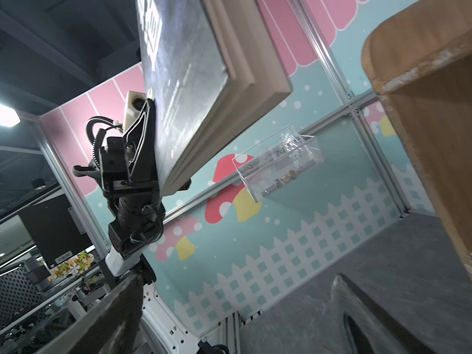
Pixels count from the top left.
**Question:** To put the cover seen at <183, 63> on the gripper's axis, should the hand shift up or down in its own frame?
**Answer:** Up.

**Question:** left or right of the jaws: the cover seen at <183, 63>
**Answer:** Left.

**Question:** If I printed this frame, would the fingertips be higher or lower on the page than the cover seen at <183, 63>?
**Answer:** Lower.

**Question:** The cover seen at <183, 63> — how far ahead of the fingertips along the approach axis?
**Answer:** Approx. 77 millimeters.

